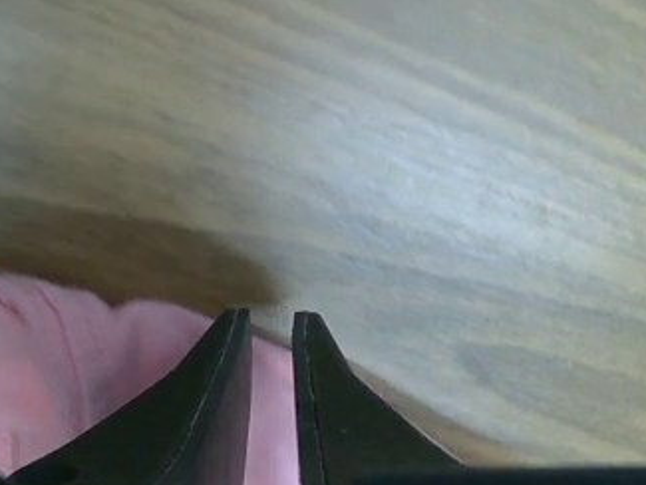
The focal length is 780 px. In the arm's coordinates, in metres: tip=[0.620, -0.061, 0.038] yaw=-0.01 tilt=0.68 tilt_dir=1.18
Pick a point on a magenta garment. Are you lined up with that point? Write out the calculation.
Magenta garment: at (22, 360)
Spot straight below the gripper: (257, 310)
Error right in the picture ≈ -0.046 m
Error up in the picture ≈ -0.005 m
Picture right, in the arm's axes = (cos(yaw), sin(yaw)) = (cos(-0.01), sin(-0.01)) = (1.000, -0.010)
Picture up, in the arm's axes = (-sin(yaw), cos(yaw)) = (0.010, 1.000)
Move = error right · picture right + error up · picture up = -0.046 · (1.000, -0.010) + (-0.005) · (0.010, 1.000) = (-0.046, -0.005) m
New position = tip + move = (0.620, -0.061) + (-0.046, -0.005) = (0.574, -0.066) m
Length of the move = √((-0.046)² + (-0.005)²) = 0.046 m
Lined up (within 0.02 m)? 0.046 ≥ 0.02, so no
